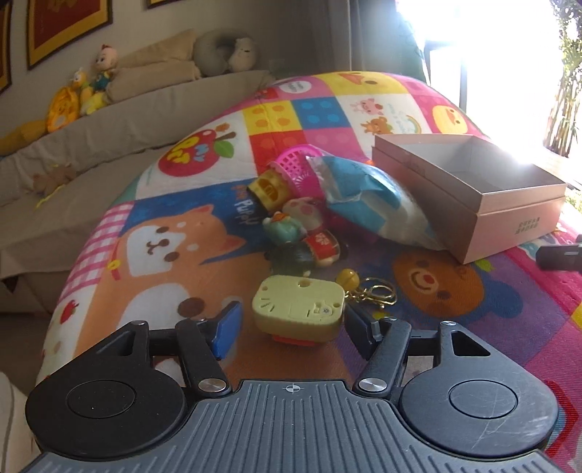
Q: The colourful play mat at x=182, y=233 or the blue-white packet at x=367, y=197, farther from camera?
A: The colourful play mat
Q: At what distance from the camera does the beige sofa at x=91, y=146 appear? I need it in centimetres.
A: Around 101.9 cm
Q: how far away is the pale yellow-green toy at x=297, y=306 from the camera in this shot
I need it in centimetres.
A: Around 14.8 cm
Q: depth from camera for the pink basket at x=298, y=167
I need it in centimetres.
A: Around 30.2 cm
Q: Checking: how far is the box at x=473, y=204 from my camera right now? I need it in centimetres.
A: Around 18.7 cm
